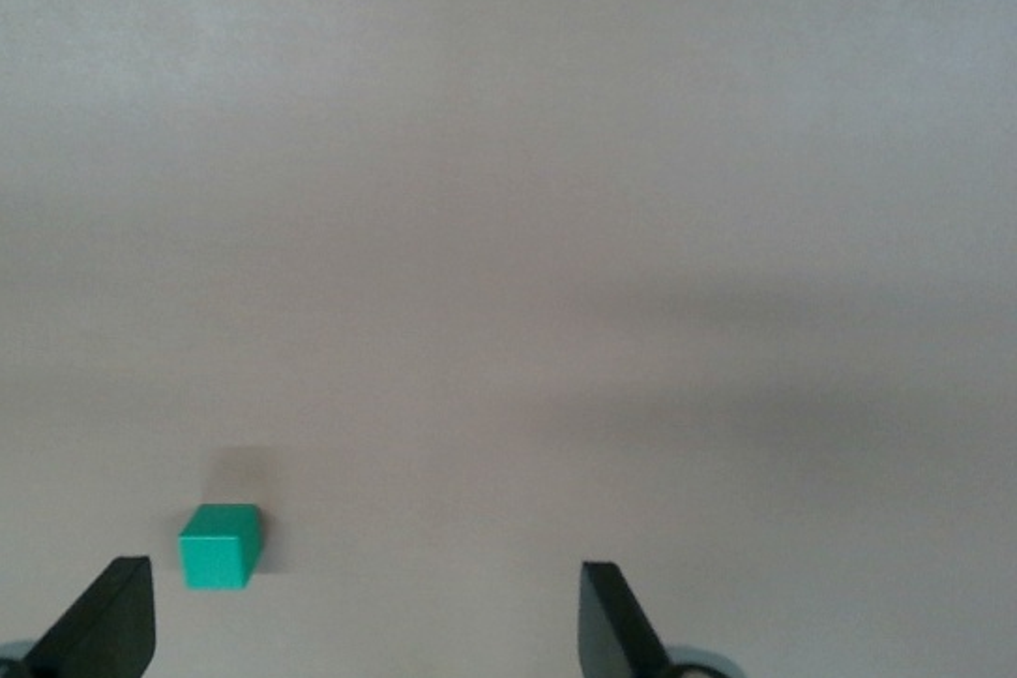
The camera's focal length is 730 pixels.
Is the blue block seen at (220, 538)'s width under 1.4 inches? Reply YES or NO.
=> NO
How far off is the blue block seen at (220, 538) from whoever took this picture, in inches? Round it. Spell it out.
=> twenty-two inches
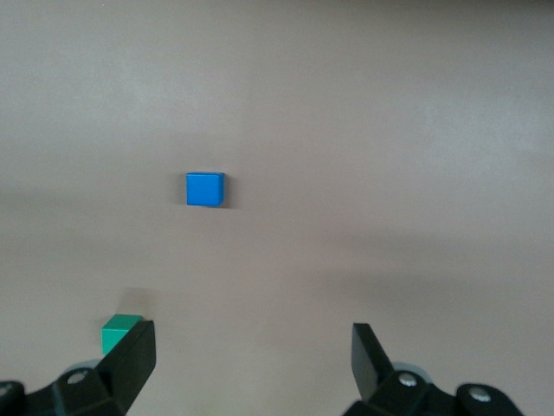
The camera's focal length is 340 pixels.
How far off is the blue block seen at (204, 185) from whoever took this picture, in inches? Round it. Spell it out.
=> twenty inches
